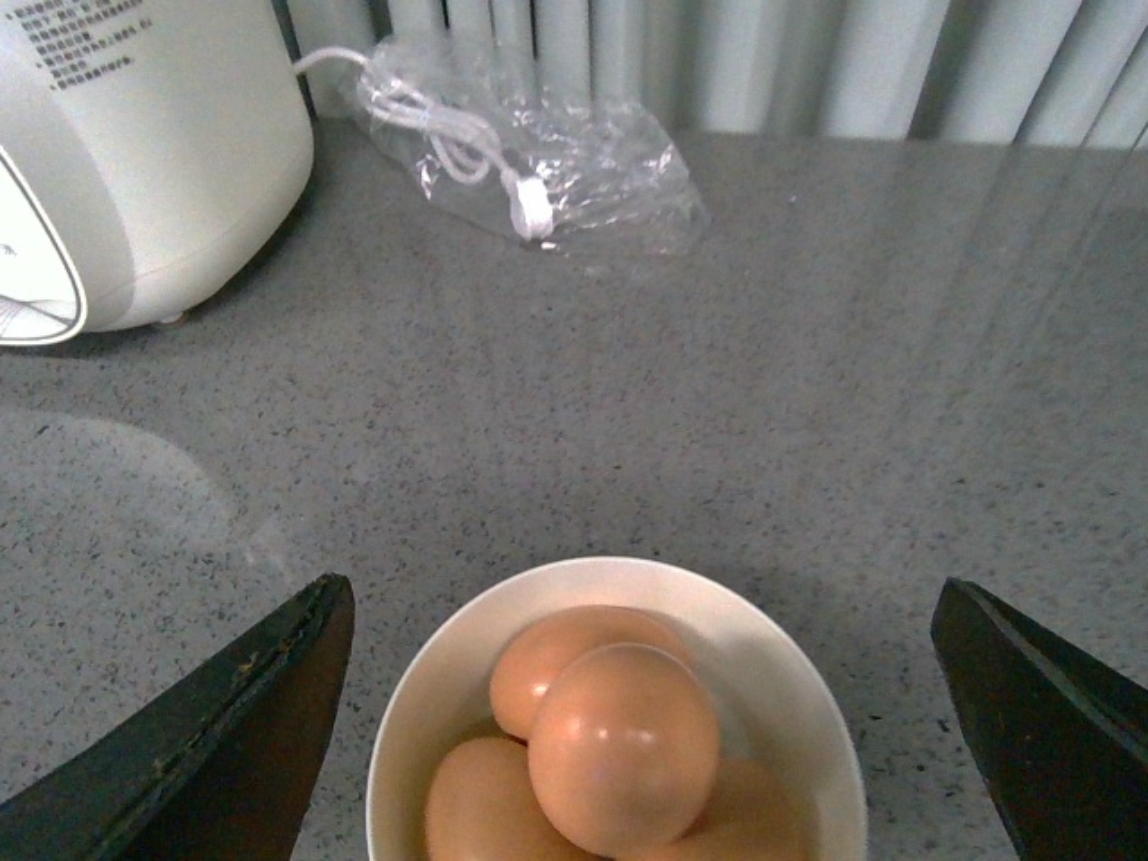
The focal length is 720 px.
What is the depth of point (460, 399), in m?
0.319
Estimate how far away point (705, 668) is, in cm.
20.6
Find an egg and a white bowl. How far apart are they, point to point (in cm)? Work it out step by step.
Egg: at (623, 736), depth: about 14.5 cm
White bowl: at (779, 713), depth: about 19.1 cm
Difference across the image: about 4.7 cm
Depth difference = 19.1 - 14.5 = 4.6 cm
Distance = sqrt(difference across the image^2 + depth difference^2) = sqrt(4.7^2 + 4.6^2) = 6.6 cm
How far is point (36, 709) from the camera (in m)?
0.228
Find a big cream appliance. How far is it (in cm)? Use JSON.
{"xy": [156, 126], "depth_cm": 28.3}
